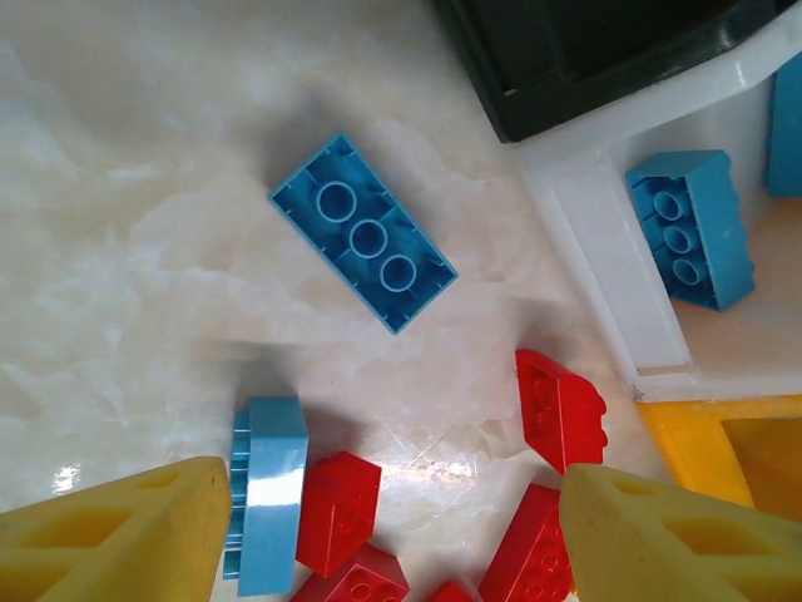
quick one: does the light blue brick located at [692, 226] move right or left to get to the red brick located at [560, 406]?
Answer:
left
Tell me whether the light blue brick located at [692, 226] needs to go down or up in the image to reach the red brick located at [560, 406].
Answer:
down
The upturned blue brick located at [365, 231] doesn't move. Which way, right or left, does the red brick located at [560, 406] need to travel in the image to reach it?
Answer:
left
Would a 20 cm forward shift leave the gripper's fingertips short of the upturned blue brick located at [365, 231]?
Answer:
no
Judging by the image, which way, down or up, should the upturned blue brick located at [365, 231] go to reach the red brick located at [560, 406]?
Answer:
down
